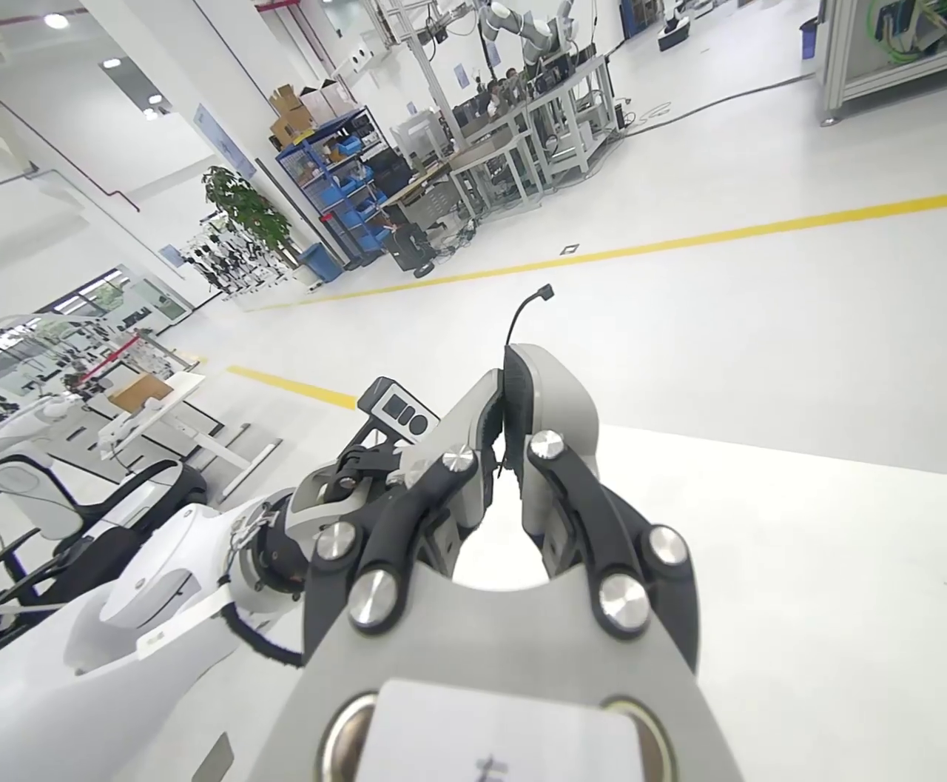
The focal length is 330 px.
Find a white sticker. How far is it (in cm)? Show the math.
Position in the image: (429, 732)
Edge pixels: (369, 730), (635, 730)
Apparent span = 635 - 369 = 266 px
Real span ≈ 3.7 cm
Distance from the camera = focal length · real span / apparent span = 330 · 3.7 / 266 = 4.6 cm
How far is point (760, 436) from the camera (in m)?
1.029
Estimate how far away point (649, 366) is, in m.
1.411
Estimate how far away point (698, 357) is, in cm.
133.0
